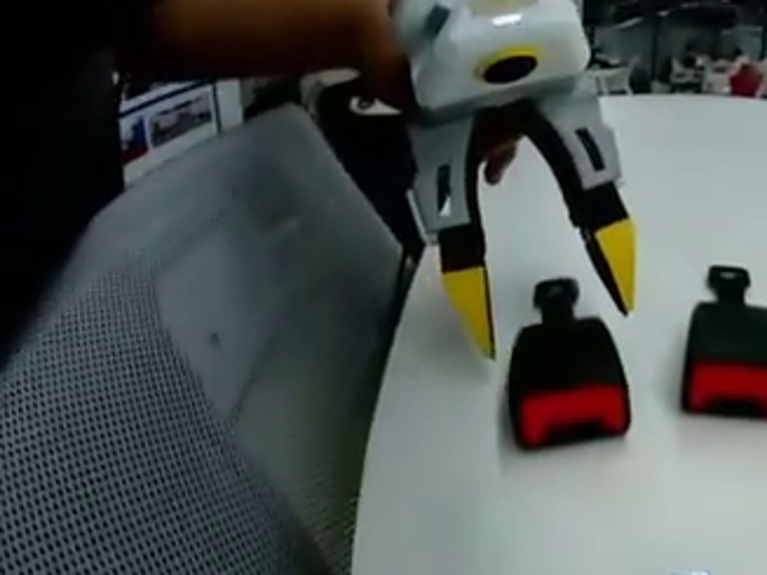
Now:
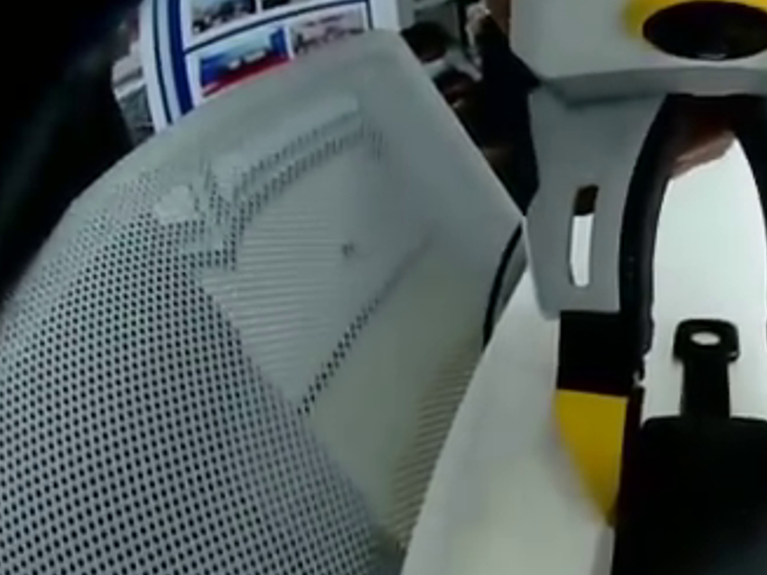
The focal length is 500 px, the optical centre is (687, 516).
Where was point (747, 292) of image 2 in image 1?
[576, 258]
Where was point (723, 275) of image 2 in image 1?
[558, 253]
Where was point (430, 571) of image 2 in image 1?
[382, 450]
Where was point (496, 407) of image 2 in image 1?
[411, 355]
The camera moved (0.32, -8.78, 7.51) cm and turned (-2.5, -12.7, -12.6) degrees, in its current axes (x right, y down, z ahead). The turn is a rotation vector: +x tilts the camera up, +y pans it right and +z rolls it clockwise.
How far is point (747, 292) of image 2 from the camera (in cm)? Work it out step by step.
In image 1: (576, 258)
Lens distortion: too large to triangulate
Estimated depth ~ 25.0 cm
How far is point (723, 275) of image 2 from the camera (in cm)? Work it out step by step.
In image 1: (558, 253)
Lens distortion: too large to triangulate
Estimated depth ~ 25.8 cm
